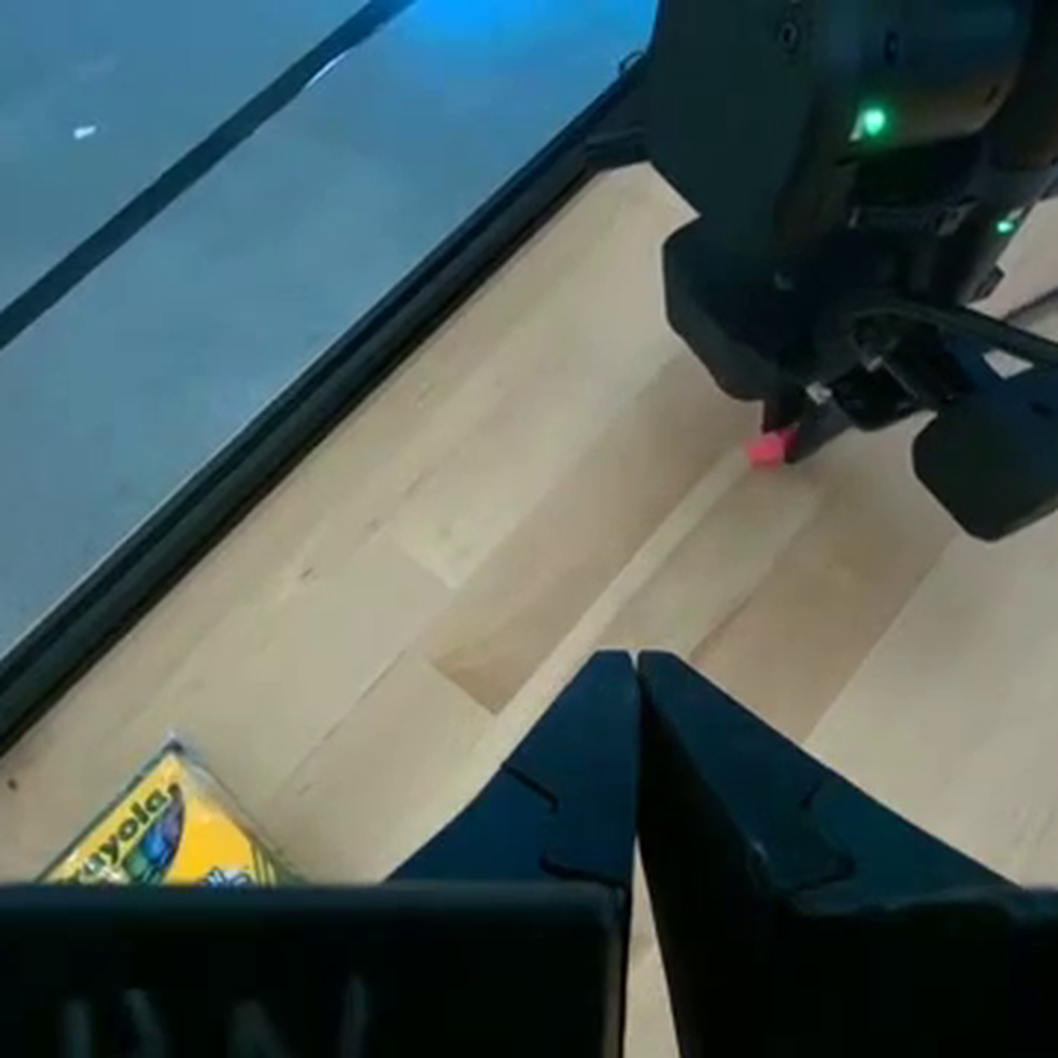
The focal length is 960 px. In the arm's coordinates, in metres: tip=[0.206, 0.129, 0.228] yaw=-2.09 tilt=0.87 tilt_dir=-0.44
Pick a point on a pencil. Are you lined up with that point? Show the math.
Pencil: at (1053, 295)
Where the gripper would land, going straight down: (645, 949)
Gap right in the picture: about 0.191 m
Gap up in the picture: about 0.261 m
Picture right, in the arm's axes = (cos(yaw), sin(yaw)) = (cos(-2.09), sin(-2.09)) = (-0.496, -0.868)
Picture up, in the arm's axes = (-sin(yaw), cos(yaw)) = (0.868, -0.496)
Move = gap right * picture right + gap up * picture up = 0.191 * (-0.496, -0.868) + 0.261 * (0.868, -0.496) = (0.132, -0.295) m
New position = tip + move = (0.206, 0.129) + (0.132, -0.295) = (0.338, -0.166) m
Distance to move = sqrt(0.132^2 + (-0.295)^2) = 0.323 m
Lined up (within 0.02 m)? 0.323 >= 0.02, so no
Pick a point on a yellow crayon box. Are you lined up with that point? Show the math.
Yellow crayon box: at (157, 833)
Where the gripper would land, going straight down: (645, 949)
Gap right in the picture: about -0.165 m
Gap up in the picture: about 0.035 m
Picture right, in the arm's axes = (cos(yaw), sin(yaw)) = (cos(-2.09), sin(-2.09)) = (-0.496, -0.868)
Picture up, in the arm's axes = (-sin(yaw), cos(yaw)) = (0.868, -0.496)
Move = gap right * picture right + gap up * picture up = -0.165 * (-0.496, -0.868) + 0.035 * (0.868, -0.496) = (0.112, 0.126) m
New position = tip + move = (0.206, 0.129) + (0.112, 0.126) = (0.318, 0.255) m
Distance to move = sqrt(0.112^2 + 0.126^2) = 0.169 m
Lined up (within 0.02 m)? 0.169 >= 0.02, so no
